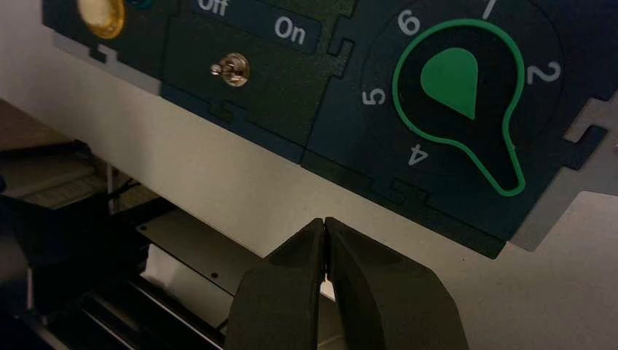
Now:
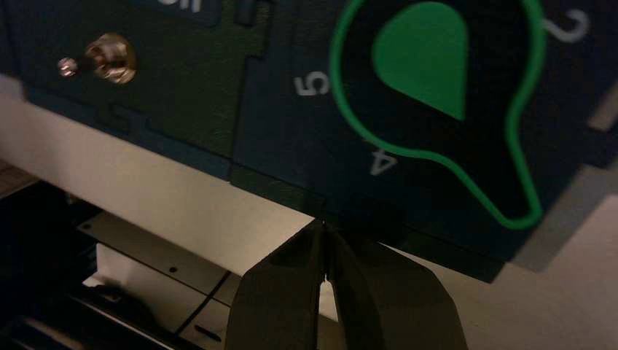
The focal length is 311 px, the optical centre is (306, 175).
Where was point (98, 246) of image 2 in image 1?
[151, 246]
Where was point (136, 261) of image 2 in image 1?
[183, 263]
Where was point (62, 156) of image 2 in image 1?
[148, 155]
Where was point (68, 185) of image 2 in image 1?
[147, 180]
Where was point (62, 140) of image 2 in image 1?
[151, 141]
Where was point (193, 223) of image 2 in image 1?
[249, 218]
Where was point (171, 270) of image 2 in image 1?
[213, 275]
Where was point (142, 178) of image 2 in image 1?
[212, 176]
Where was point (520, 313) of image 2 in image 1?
[552, 322]
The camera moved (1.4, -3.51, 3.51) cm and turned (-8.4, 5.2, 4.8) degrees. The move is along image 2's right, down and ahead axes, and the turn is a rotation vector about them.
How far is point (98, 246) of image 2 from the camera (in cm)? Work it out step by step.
Match in image 1: (151, 246)
Lens distortion: small
Corrected for the turn = (151, 246) rotated by (8.4, -5.2, -4.8) degrees = (124, 216)
Disparity in y = 216 - 246 = -30 px
Pixels from centre = 216 - 175 = 41 px
Depth = (focal length × move down - pixels from centre × move ahead) / disparity = (311 × (-3.51) - 41 × 3.51) / (-30) = (-1091.61 - 143.91) / (-30) = -1235.52 / (-30) = 41.2 cm
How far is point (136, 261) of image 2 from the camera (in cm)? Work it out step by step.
Match in image 1: (183, 263)
Lens distortion: small
Corrected for the turn = (183, 263) rotated by (8.4, -5.2, -4.8) degrees = (160, 229)
Disparity in y = 229 - 261 = -32 px
Pixels from centre = 229 - 175 = 54 px
Depth = (focal length × move down - pixels from centre × move ahead) / disparity = (311 × (-3.51) - 54 × 3.51) / (-32) = (-1091.61 - 189.54) / (-32) = -1281.15 / (-32) = 40.0 cm
